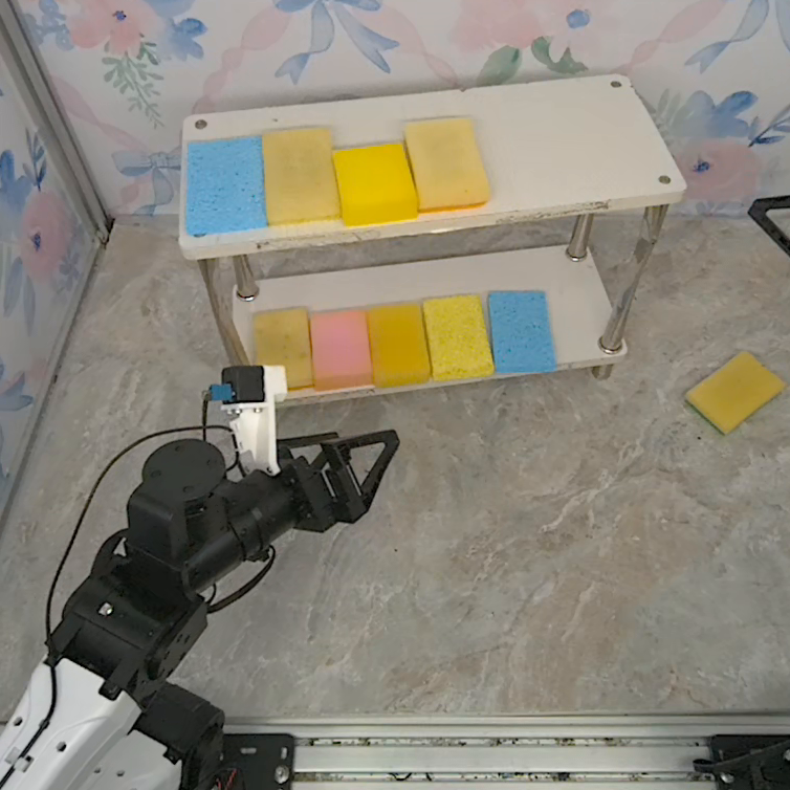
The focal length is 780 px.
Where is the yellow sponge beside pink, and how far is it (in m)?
(459, 347), 0.986 m
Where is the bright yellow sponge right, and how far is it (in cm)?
(376, 182), 74.8 cm
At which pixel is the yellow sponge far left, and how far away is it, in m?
(399, 352), 0.970 m
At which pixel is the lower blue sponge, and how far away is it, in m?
(225, 177), 0.766 m
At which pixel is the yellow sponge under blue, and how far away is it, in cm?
(302, 162), 77.2 cm
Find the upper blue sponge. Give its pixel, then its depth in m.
(520, 320), 1.015 m
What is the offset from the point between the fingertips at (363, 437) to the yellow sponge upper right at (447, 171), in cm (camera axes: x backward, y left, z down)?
-4.8, -7.9, -25.3
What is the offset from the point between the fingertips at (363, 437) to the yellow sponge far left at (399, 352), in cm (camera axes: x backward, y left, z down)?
-24.9, -2.4, -6.2
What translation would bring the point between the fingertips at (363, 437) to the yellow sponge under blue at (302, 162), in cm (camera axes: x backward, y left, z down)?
-5.0, 6.4, -26.2
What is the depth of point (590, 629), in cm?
85.0
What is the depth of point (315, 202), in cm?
73.8
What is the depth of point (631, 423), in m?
1.013
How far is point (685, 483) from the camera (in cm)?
95.7
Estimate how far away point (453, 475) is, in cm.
96.4
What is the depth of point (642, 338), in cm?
109.6
